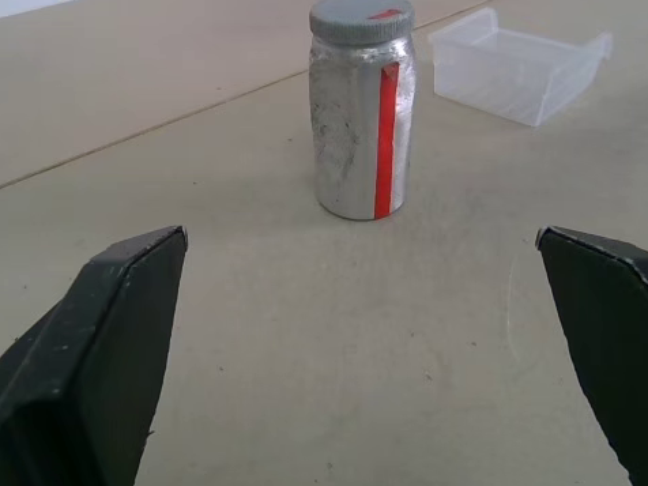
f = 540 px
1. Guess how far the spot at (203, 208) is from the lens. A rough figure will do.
Estimated at 30cm.
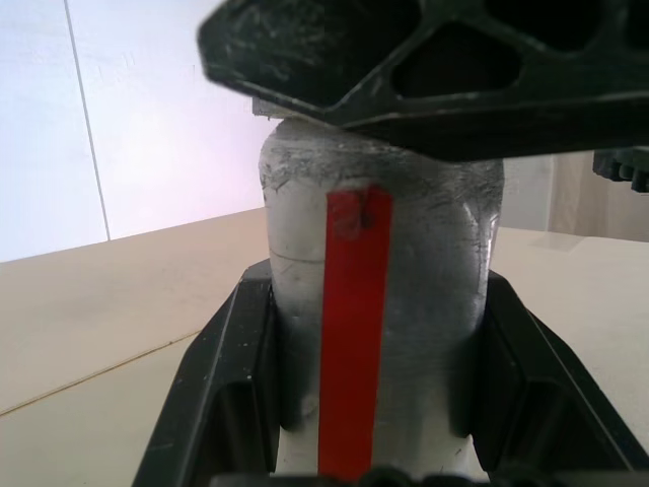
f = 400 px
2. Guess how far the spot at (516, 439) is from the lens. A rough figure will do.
Estimated at 6cm.
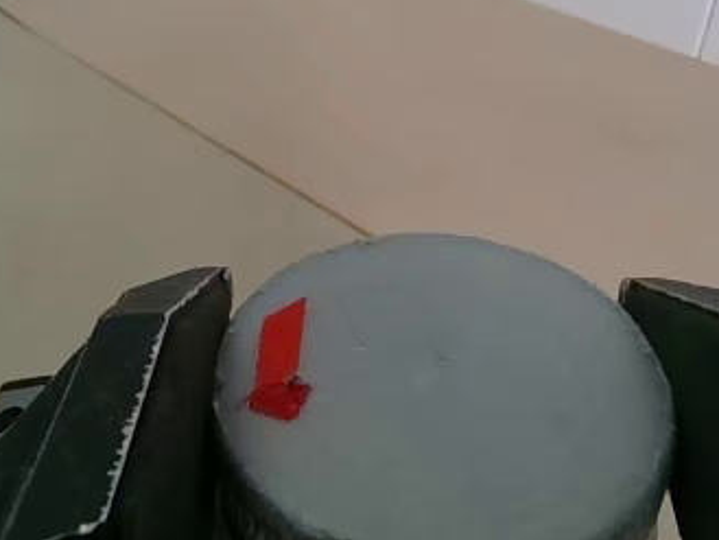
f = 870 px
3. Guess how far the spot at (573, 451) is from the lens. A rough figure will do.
Estimated at 8cm.
